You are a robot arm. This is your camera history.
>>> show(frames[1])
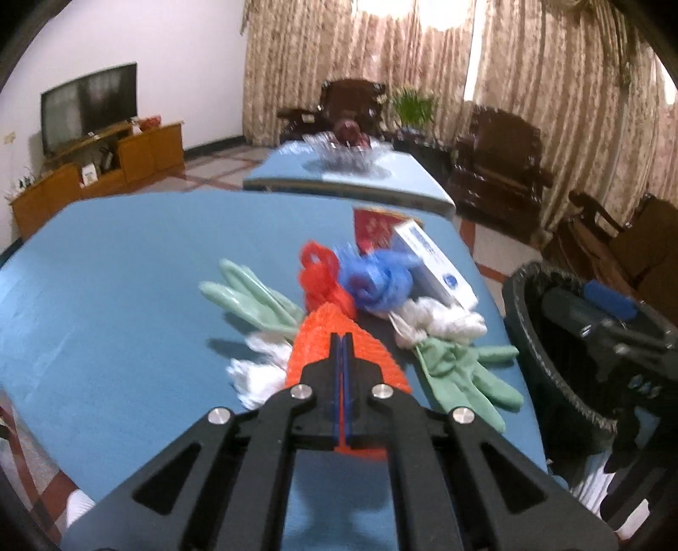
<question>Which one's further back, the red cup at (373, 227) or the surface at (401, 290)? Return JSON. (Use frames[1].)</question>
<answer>{"answer": "red cup at (373, 227)"}</answer>
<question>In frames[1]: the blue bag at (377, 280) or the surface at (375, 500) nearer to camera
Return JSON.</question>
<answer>{"answer": "surface at (375, 500)"}</answer>
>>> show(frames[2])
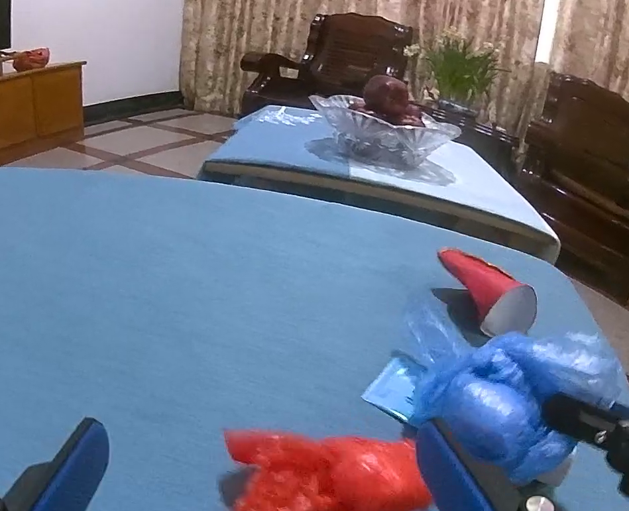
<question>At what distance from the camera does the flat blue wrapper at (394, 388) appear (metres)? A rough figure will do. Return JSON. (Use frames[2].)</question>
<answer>{"answer_m": 0.24}</answer>
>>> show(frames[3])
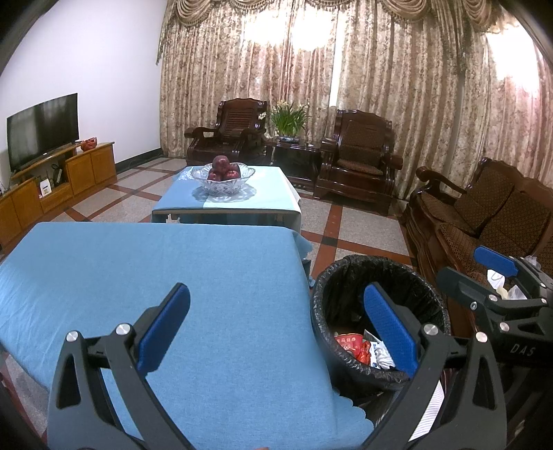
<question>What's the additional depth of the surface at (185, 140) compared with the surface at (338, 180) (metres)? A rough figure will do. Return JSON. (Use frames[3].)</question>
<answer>{"answer_m": 1.24}</answer>
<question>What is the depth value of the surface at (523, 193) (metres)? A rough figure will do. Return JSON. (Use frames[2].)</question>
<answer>{"answer_m": 1.81}</answer>
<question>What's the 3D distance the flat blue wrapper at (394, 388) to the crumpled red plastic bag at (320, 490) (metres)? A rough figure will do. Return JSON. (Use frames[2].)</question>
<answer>{"answer_m": 0.10}</answer>
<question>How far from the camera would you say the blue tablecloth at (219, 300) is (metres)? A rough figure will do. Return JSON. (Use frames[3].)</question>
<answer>{"answer_m": 0.41}</answer>
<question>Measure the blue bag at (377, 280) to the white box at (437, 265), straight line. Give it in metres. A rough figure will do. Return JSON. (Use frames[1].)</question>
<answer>{"answer_m": 0.08}</answer>
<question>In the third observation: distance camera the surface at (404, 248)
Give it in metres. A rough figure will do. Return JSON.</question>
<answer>{"answer_m": 1.52}</answer>
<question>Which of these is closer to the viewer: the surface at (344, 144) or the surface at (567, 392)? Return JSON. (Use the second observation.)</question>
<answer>{"answer": "surface at (567, 392)"}</answer>
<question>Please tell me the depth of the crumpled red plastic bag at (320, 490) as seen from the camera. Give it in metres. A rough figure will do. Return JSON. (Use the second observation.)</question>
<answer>{"answer_m": 0.15}</answer>
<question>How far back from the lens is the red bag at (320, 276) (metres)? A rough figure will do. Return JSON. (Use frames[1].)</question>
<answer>{"answer_m": 0.23}</answer>
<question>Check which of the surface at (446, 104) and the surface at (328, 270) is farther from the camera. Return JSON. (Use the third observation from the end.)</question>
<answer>{"answer": "surface at (446, 104)"}</answer>
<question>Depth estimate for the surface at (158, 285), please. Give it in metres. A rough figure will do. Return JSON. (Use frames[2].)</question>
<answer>{"answer_m": 0.30}</answer>
